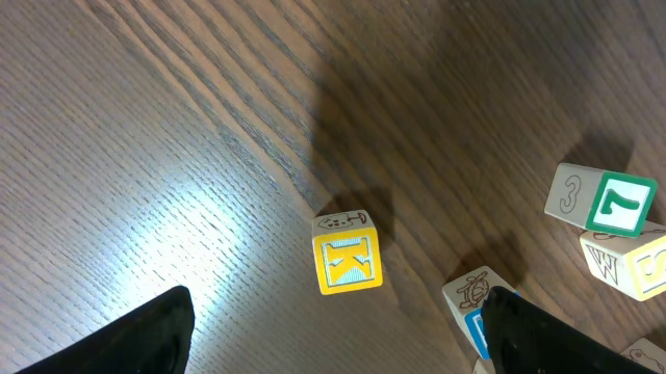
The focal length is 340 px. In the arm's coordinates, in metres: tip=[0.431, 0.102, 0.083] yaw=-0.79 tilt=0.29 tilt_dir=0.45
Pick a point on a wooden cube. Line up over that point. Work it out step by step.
Wooden cube: pixel (346, 242)
Where the gripper would land: (320, 238)
Error right in the picture ≈ 0.011 m
Error up in the picture ≈ -0.002 m
Picture right, in the arm's axes = (cos(yaw), sin(yaw)) = (cos(-0.79), sin(-0.79)) = (0.704, -0.710)
Picture up, in the arm's axes = (-sin(yaw), cos(yaw)) = (0.710, 0.704)
Move = error right × picture right + error up × picture up = 0.011 × (0.704, -0.710) + (-0.002) × (0.710, 0.704) = (0.006, -0.009) m
Target = tip + move = (0.431, 0.102) + (0.006, -0.009) = (0.437, 0.093) m
Distance to move = √(0.006² + (-0.009)²) = 0.011 m
Already lined up (within 0.02 m)? 0.011 < 0.02, so yes
